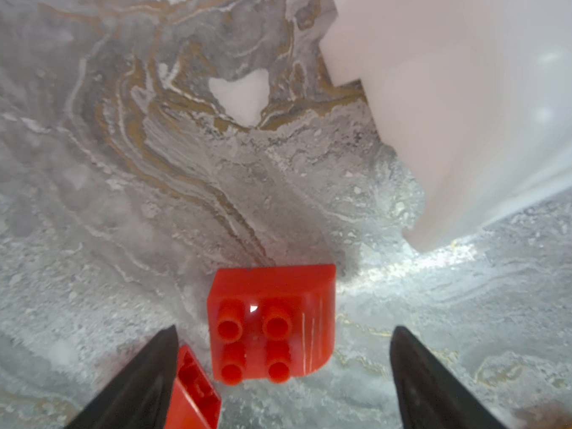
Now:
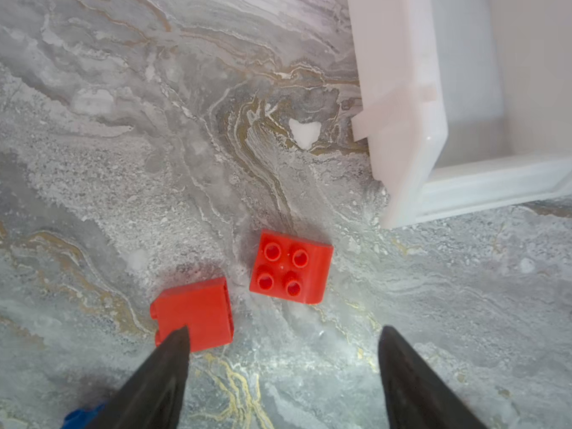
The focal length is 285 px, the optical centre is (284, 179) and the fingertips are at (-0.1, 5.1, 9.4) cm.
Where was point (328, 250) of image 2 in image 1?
[329, 272]
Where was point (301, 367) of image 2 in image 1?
[326, 420]
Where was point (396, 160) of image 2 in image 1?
[437, 140]
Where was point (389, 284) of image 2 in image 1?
[435, 293]
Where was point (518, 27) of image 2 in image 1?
out of view
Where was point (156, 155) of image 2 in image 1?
[19, 208]
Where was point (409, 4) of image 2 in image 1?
out of view
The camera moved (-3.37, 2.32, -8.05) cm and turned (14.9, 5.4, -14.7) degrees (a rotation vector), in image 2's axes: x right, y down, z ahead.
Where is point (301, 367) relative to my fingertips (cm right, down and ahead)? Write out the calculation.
In image 1: (326, 420)
Lens distortion: small
Without the rotation = (326, 420) rotated by (-14.9, -5.4, 14.7) degrees = (213, 588)
Shift in y = 588 - 367 = 221 px
Pixels from centre = 588 - 179 = 409 px
Depth = (focal length × move down - pixels from centre × move ahead) / shift = (285 × 2.32 - 409 × (-8.05)) / 221 = (661.2 - (-3292.45)) / 221 = 3953.65 / 221 = 17.9 cm
Right of the camera ≈ 1.1 cm
Down from the camera ≈ 11.0 cm
From the fingertips = (right, down, depth) - fingertips = (1.1, 11.0, 17.9) - (-0.1, 5.1, 9.4) = (1.2, 5.9, 8.5) cm
Would the fingertips close on that exact spot? no
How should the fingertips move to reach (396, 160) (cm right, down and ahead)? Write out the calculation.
In image 1: (437, 140)
Lens distortion: small
Without the rotation = (437, 140) rotated by (-14.9, -5.4, 14.7) degrees = (401, 250)
Shift in y = 250 - 160 = 90 px
Pixels from centre = 250 - 179 = 71 px
Depth = (focal length × move down - pixels from centre × move ahead) / shift = (285 × 2.32 - 71 × (-8.05)) / 90 = (661.2 - (-571.55)) / 90 = 1232.75 / 90 = 13.7 cm
Right of the camera = (x - centre x) × depth / focal length = (396 - 284) × 13.7 / 285 = 5.4 cm
Down from the camera = (y - centre y) × depth / focal length = (160 - 179) × 13.7 / 285 = -0.9 cm
From the fingertips = (right, down, depth) - fingertips = (5.4, -0.9, 13.7) - (-0.1, 5.1, 9.4) = (5.5, -6.0, 4.3) cm
Would the fingertips close on that exact spot? no
